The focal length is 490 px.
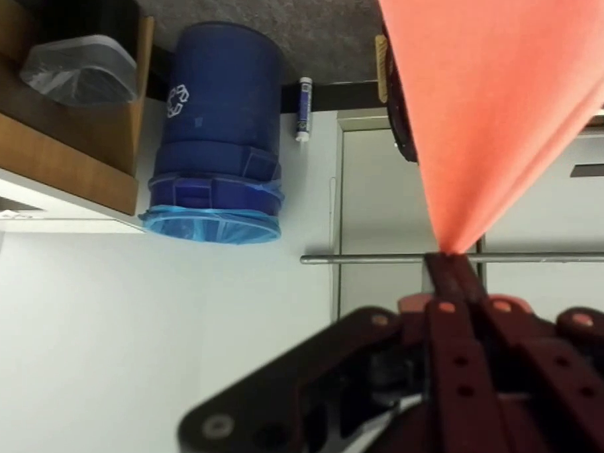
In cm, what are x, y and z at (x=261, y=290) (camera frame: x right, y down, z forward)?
(-20.7, 33.3, 256.3)

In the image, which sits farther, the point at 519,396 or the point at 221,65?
the point at 221,65

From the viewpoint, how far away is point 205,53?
7.500ft

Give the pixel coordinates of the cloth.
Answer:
(503, 85)

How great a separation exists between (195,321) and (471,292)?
2.422 m

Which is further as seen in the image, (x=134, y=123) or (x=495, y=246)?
(x=495, y=246)

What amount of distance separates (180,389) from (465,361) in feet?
8.024

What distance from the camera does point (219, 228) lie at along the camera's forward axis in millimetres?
2317

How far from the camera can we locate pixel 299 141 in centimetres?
277.8

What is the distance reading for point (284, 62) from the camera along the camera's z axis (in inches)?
103.38

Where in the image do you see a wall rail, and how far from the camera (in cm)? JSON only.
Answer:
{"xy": [589, 257], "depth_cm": 206.5}

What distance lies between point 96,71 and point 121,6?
0.356 m

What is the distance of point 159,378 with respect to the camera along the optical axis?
7.672 ft

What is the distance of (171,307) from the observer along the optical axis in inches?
95.59

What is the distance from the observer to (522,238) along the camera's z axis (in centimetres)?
221.4

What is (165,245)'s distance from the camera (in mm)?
2486

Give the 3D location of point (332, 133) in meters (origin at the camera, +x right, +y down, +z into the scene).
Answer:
(0.178, -0.529, 2.750)

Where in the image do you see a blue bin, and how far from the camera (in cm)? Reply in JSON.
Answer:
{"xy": [218, 131], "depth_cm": 219.5}

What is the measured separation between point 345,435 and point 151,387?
7.932ft
